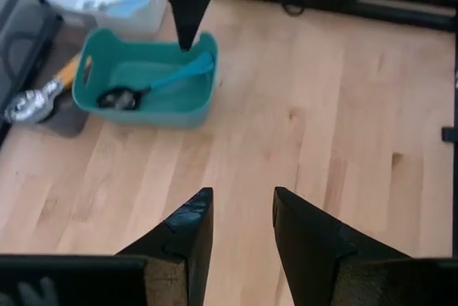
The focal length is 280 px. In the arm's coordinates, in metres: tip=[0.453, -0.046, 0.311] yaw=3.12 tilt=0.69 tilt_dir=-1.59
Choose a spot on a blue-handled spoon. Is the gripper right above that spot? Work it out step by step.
Blue-handled spoon: pixel (164, 82)
Going straight down, the gripper lands at: (224, 239)
Error right in the picture ≈ -0.096 m
Error up in the picture ≈ 0.246 m
Picture right, in the arm's axes = (cos(yaw), sin(yaw)) = (cos(3.12), sin(3.12)) = (-1.000, 0.022)
Picture up, in the arm's axes = (-sin(yaw), cos(yaw)) = (-0.022, -1.000)
Move = error right × picture right + error up × picture up = -0.096 × (-1.000, 0.022) + 0.246 × (-0.022, -1.000) = (0.091, -0.248) m
New position = tip + move = (0.453, -0.046) + (0.091, -0.248) = (0.544, -0.294) m
Distance to move = √(0.091² + (-0.248)²) = 0.264 m
Lined up (within 0.02 m)? 0.264 ≥ 0.02, so no
